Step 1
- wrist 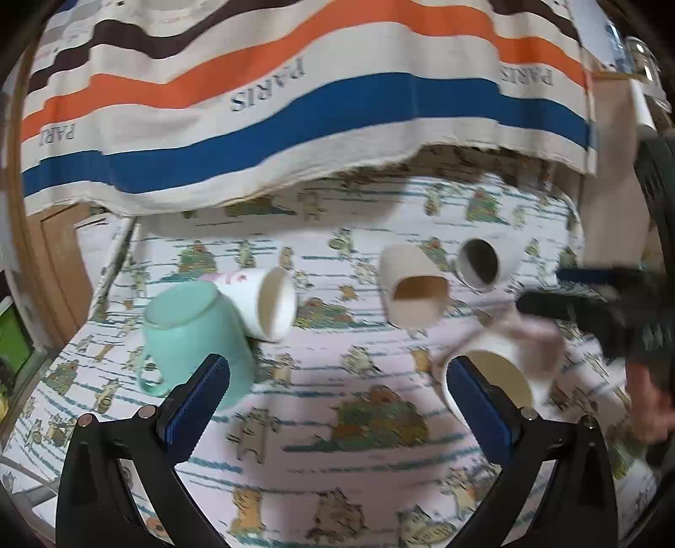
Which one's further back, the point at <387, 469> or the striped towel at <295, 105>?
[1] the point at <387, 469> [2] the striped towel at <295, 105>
[2]

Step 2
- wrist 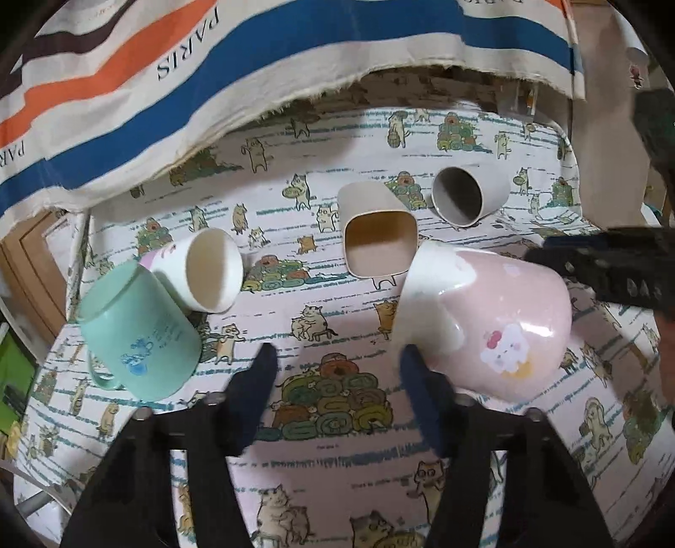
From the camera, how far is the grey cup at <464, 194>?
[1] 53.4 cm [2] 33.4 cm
[2]

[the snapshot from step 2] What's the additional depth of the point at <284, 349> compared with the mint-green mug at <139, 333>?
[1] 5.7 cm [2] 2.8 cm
[1]

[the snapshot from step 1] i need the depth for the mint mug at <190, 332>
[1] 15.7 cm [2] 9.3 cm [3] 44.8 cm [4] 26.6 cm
[1]

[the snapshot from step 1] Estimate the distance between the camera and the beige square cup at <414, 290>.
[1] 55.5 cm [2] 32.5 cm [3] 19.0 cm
[2]

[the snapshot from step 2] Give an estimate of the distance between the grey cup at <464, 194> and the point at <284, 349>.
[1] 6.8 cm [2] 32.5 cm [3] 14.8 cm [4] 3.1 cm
[2]

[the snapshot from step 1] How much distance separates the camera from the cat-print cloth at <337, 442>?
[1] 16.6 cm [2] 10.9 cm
[1]

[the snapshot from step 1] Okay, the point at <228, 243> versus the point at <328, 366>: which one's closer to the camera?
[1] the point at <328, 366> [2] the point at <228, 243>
[1]

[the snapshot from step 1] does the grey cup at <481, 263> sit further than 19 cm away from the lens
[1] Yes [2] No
[1]

